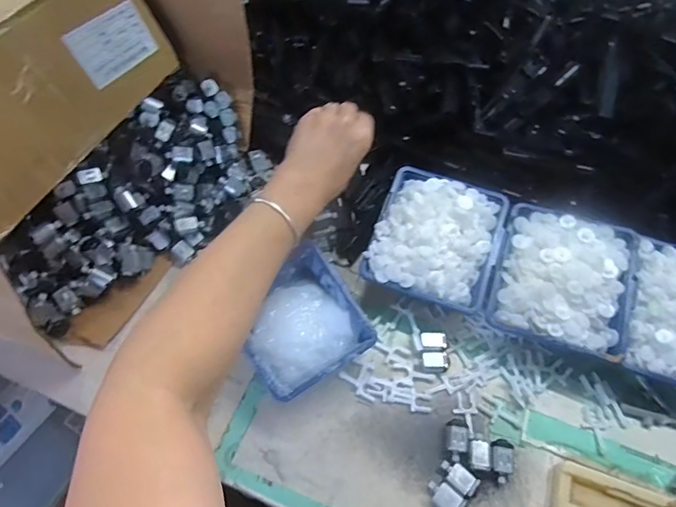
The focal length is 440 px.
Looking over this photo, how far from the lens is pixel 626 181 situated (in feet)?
1.560

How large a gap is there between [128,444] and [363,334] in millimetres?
240

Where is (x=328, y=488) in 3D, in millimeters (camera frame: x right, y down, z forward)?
(-8, 201, 376)

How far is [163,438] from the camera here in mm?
216

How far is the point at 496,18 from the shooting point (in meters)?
0.550

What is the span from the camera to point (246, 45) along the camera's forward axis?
493 millimetres

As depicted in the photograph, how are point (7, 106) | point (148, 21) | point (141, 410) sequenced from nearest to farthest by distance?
point (141, 410) → point (7, 106) → point (148, 21)

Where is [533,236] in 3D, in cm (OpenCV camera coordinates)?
(19.5, -1.7, 43.8)

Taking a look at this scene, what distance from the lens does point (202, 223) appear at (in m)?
0.493

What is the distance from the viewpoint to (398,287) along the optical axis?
0.429 m

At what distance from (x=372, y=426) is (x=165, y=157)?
354 mm

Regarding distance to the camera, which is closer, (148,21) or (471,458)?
(471,458)

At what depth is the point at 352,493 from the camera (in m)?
0.375

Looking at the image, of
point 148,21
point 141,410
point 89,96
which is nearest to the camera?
point 141,410

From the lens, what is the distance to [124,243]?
0.472 metres

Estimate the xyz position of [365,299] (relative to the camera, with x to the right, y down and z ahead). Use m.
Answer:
(0.030, 0.050, 0.478)

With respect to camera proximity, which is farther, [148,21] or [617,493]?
[148,21]

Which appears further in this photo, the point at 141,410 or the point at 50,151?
the point at 50,151

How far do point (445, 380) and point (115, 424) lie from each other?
30.2 cm

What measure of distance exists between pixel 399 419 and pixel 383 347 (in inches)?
2.71

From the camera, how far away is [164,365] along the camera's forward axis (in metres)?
0.240

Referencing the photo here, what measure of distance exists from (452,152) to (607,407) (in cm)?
31.5

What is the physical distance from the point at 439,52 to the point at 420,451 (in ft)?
1.506
